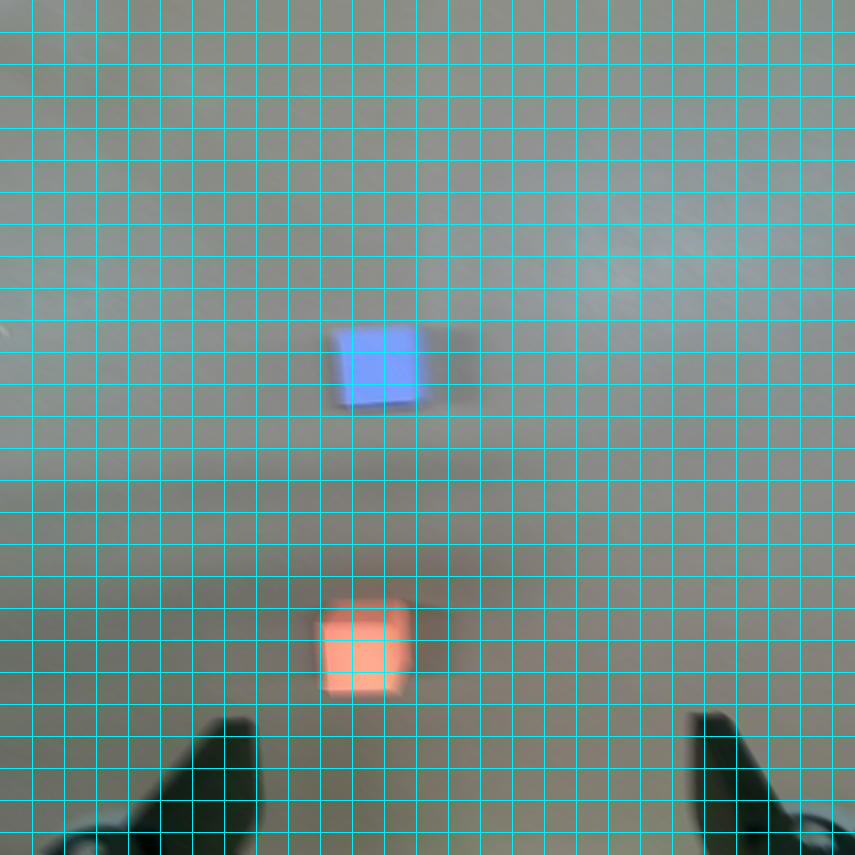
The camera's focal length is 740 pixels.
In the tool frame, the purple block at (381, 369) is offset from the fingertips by 9.6 cm to the left, 8.3 cm up and 42.2 cm forward.
